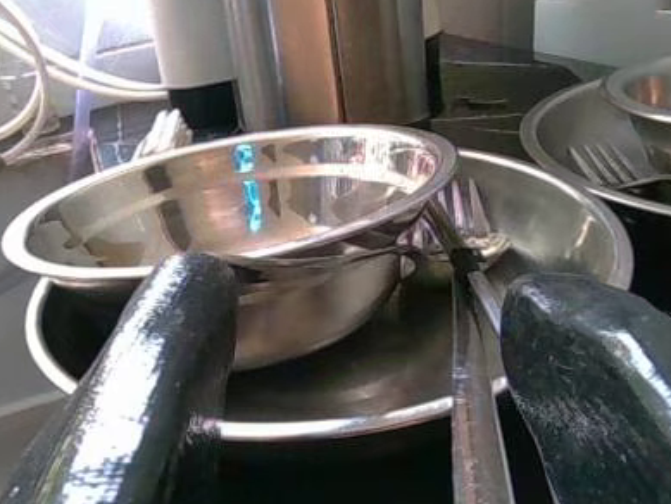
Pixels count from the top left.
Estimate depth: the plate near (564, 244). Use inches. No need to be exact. The depth is 9 in.
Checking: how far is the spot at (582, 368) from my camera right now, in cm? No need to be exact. Depth: 8 cm.
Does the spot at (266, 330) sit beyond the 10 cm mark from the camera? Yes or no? yes
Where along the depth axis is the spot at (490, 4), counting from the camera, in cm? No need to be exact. Estimated at 70 cm.
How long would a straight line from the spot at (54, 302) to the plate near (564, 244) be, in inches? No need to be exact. My estimate is 6 in.
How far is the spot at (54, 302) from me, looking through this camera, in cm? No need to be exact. 21 cm, roughly.
